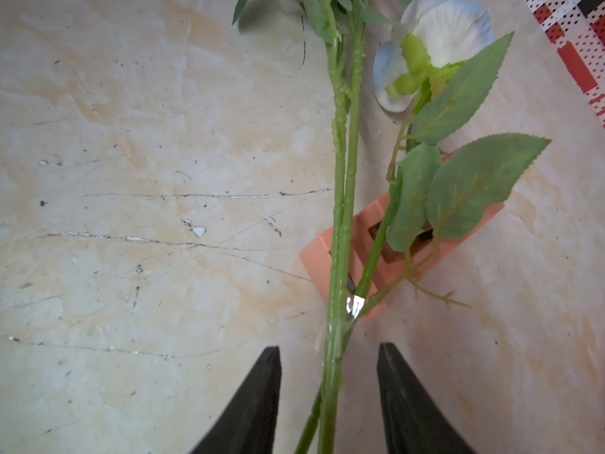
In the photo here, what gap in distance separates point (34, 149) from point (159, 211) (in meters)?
0.073

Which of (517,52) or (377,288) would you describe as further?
(517,52)

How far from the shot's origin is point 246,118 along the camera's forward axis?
7.49 inches

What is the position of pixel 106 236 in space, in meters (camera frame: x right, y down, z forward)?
(-0.111, 0.005, 0.156)

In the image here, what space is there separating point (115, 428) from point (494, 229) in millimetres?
291

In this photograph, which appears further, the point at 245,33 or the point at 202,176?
the point at 245,33

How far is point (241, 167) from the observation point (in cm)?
18.1

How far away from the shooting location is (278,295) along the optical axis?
0.544 ft

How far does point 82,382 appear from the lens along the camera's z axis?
0.140m

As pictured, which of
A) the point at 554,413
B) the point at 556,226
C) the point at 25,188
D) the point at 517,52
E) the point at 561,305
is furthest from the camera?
the point at 517,52

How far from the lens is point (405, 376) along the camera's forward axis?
0.251 feet

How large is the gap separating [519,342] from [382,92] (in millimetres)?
222

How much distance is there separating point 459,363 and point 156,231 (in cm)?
22.2

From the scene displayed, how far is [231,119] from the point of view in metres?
0.188

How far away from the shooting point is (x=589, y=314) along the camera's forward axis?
8.33 inches

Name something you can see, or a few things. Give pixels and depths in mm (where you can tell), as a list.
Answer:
- long stems (339, 176)
- small shiny scrap (355, 305): 119 mm
- tape (316, 257): 153 mm

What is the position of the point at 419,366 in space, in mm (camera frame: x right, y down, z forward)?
(83, 91, 172)

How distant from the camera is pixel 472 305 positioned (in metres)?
0.191
